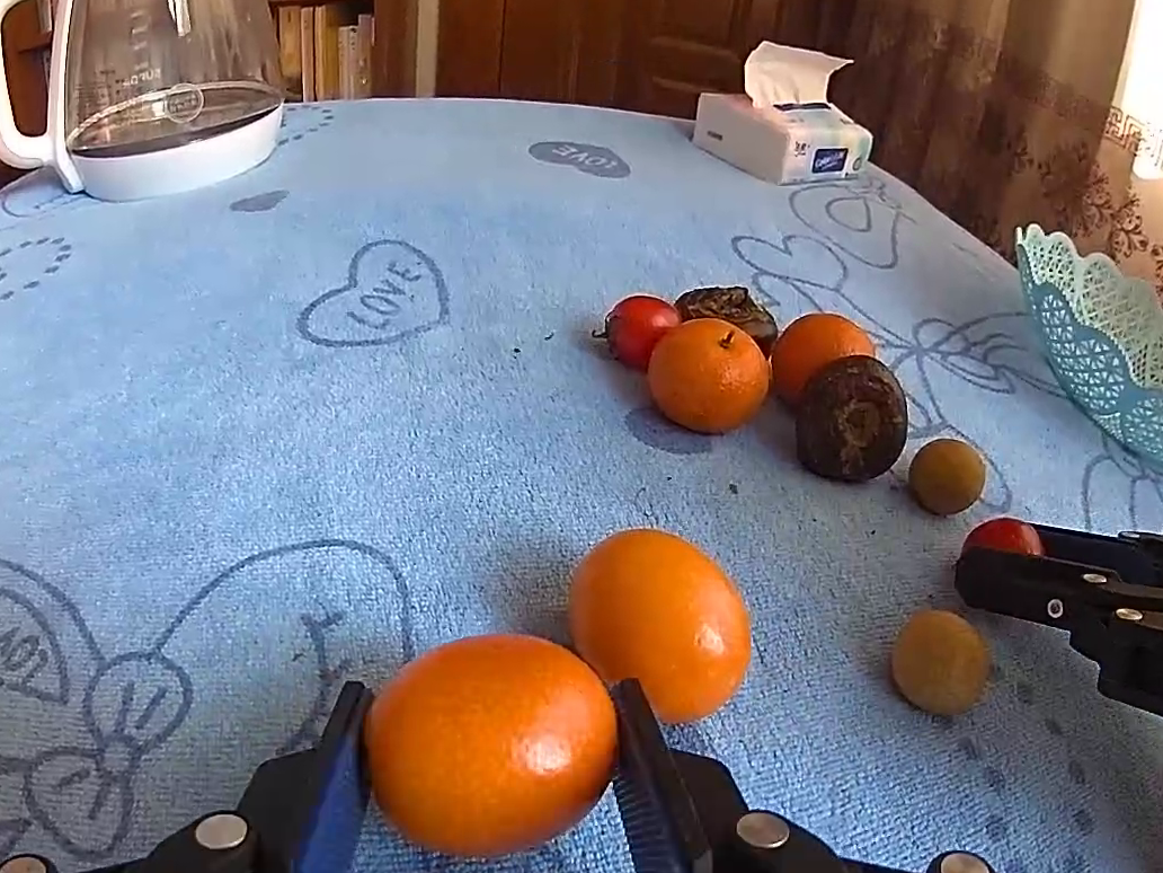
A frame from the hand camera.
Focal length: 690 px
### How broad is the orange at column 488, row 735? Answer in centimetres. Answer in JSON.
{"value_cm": 4.0}

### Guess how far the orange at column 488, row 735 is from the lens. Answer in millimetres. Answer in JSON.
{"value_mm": 98}

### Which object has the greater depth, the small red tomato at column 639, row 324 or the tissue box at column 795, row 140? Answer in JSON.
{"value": "tissue box"}

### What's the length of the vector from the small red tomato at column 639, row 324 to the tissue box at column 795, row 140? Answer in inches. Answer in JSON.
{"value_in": 12.3}

